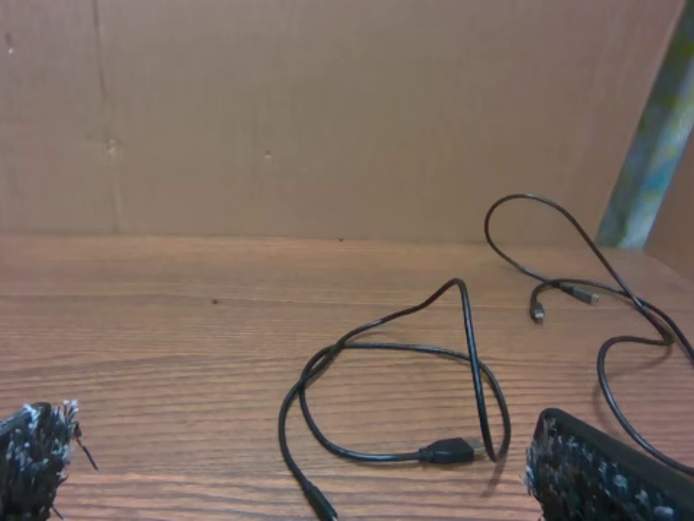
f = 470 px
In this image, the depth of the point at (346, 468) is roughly 30.5 centimeters.
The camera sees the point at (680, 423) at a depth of 37.9 centimeters.
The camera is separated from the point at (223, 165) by 57.8 centimeters.
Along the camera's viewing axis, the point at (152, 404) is 33.3 centimeters out.
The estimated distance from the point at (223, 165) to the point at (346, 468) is 40.4 centimeters.
